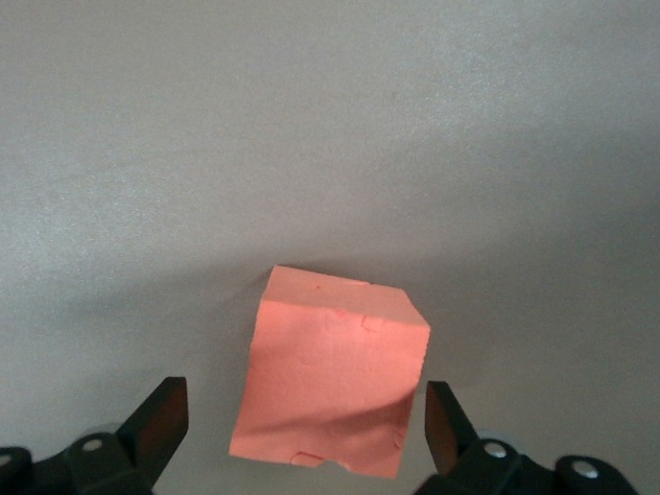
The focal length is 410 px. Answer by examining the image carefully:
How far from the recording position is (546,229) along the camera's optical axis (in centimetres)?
18.9

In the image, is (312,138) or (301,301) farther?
(312,138)

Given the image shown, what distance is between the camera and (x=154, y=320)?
19.4 cm

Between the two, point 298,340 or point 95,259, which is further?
point 95,259

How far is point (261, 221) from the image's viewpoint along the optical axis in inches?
7.39

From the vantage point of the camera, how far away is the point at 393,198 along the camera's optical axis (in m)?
0.19

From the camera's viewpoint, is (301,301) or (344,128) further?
(344,128)

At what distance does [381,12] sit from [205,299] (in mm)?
152

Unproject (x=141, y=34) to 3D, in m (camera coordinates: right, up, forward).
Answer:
(-0.082, 0.093, 0.176)

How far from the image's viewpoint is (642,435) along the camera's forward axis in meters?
0.20

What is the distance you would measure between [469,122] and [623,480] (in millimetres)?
142

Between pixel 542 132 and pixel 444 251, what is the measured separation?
7.0 centimetres

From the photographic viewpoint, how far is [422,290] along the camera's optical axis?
193mm

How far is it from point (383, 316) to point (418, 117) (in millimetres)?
95

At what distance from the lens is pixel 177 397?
0.14m

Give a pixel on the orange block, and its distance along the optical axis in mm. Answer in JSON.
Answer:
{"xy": [329, 378], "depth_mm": 137}

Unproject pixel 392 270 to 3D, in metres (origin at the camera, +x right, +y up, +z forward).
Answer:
(0.029, -0.011, 0.191)

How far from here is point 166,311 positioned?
7.61 inches
